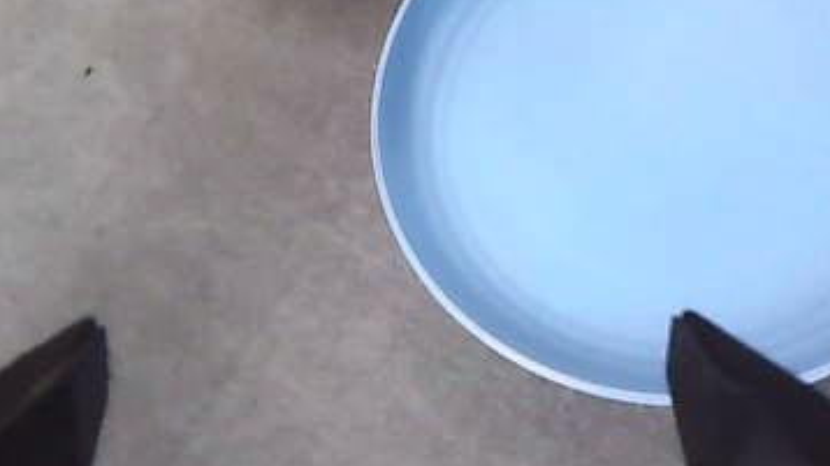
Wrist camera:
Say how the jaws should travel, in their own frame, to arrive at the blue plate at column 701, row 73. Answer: 10.7 cm right / 4.9 cm down / 23.2 cm forward.
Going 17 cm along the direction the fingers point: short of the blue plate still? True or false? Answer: True.
